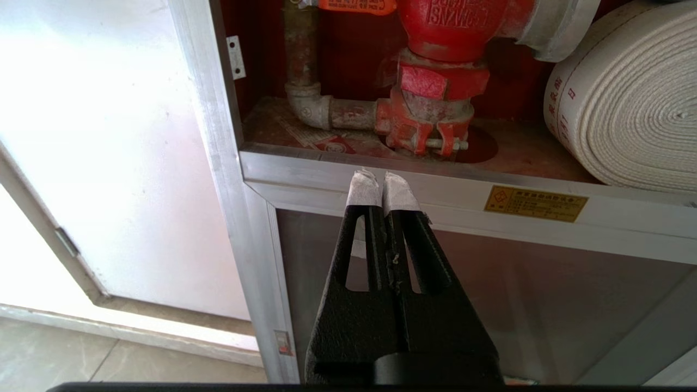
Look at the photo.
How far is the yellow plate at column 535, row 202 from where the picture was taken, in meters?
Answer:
0.352
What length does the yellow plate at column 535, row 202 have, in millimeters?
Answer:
91
